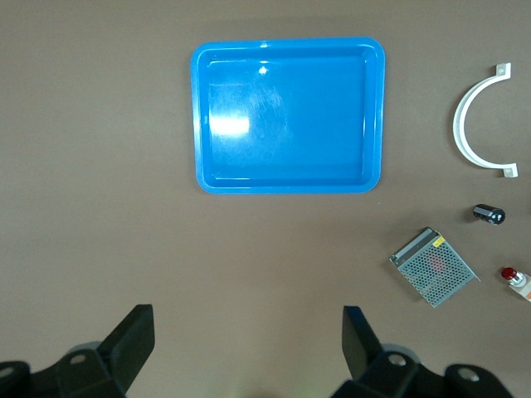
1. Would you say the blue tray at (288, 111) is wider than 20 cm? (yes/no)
yes
